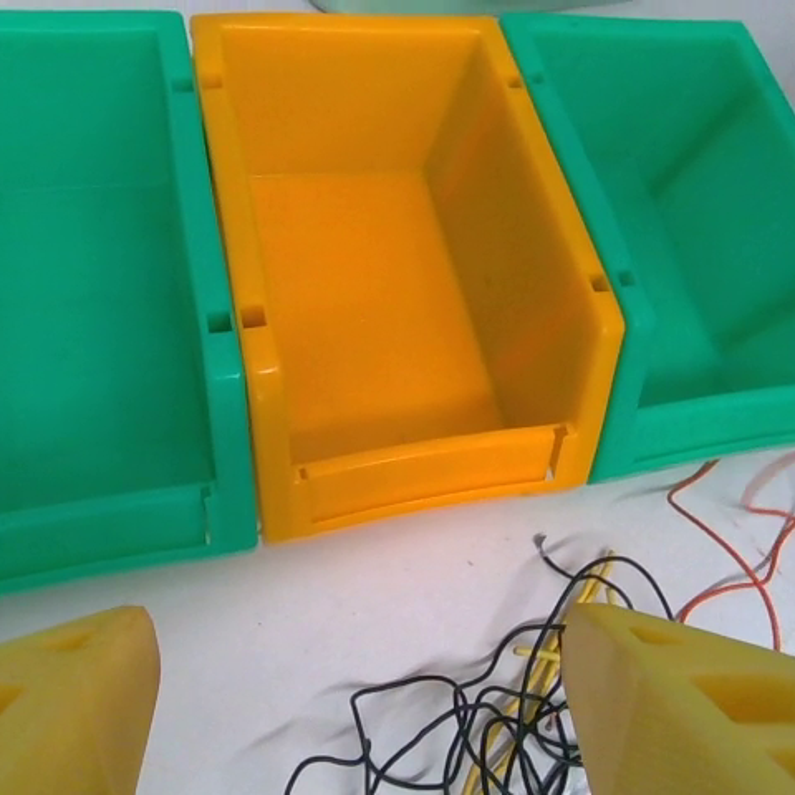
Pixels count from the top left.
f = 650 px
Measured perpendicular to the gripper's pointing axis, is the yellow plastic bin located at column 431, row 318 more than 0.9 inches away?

yes

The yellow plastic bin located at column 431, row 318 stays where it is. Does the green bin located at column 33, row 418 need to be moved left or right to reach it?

right

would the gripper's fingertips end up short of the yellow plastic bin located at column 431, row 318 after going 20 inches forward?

no

